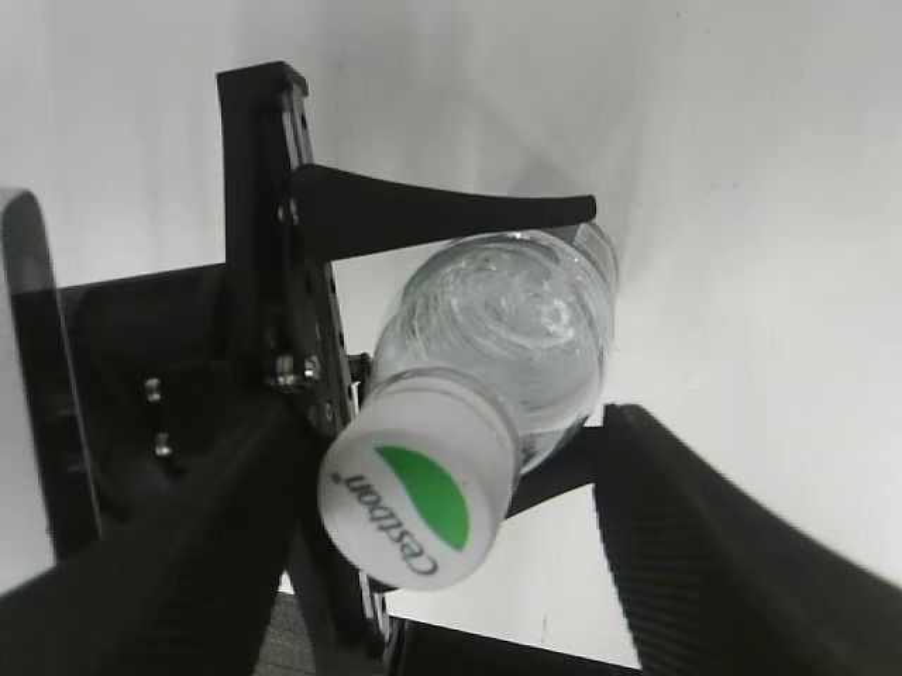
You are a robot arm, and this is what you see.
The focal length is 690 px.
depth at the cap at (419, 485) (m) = 0.109
